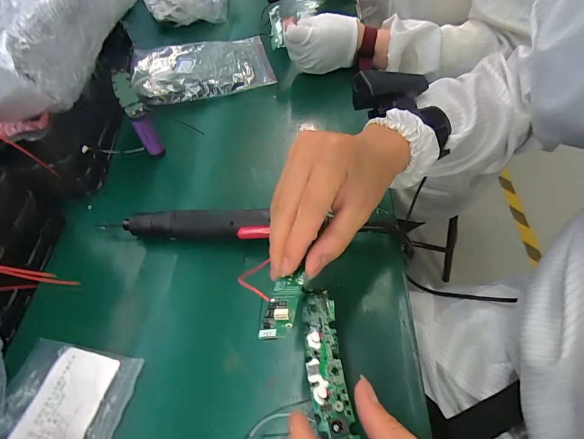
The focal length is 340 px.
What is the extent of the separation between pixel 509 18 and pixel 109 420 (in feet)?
2.143

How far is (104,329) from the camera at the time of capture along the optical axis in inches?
13.37

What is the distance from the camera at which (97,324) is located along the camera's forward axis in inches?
13.59

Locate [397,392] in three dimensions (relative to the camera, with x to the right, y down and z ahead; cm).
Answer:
(8.9, 14.5, 28.5)

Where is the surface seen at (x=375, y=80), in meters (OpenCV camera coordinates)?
(0.078, -0.130, 0.317)

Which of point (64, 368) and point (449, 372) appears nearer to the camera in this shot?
point (64, 368)

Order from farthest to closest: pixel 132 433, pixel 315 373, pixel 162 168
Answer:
pixel 162 168 → pixel 132 433 → pixel 315 373

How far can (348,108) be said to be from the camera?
1.675 feet

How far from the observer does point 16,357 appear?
31.7 centimetres

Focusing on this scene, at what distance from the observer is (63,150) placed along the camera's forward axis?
0.406 m

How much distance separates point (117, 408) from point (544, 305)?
0.389 meters

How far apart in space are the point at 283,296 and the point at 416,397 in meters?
0.154

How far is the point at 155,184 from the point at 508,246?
88.0cm

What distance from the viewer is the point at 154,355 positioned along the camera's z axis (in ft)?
1.031

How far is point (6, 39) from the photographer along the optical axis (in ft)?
1.148

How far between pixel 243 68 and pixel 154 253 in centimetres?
35.3

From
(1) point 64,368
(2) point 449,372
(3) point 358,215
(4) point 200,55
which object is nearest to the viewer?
(3) point 358,215

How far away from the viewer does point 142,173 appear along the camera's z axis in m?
0.490

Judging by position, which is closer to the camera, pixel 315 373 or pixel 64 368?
pixel 315 373

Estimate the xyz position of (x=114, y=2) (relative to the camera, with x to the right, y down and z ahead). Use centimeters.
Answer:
(-26.5, -32.4, 50.5)

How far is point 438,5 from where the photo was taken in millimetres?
506

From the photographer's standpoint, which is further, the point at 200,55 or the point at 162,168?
the point at 200,55

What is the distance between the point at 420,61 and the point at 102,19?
45.6 cm
